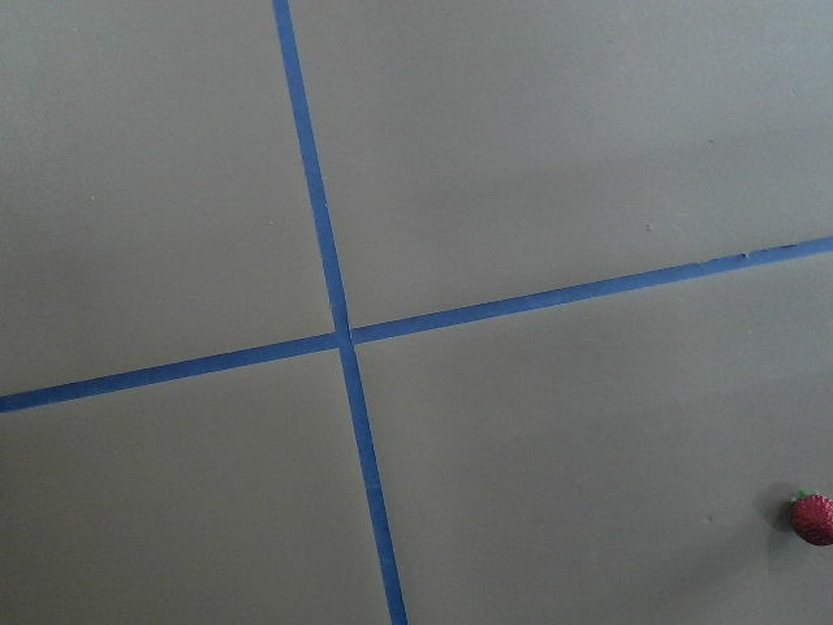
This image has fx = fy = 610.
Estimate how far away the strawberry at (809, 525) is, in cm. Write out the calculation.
Real span ≈ 3.0 cm
Edges: (809, 494), (809, 543)
Span in the image = 543 - 494 = 49 px
Distance from the camera = focal length · real span / span in the image = 610 · 3.0 / 49 = 37.3 cm
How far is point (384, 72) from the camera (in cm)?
38.3
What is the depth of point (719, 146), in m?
0.40
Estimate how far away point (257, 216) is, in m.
0.37
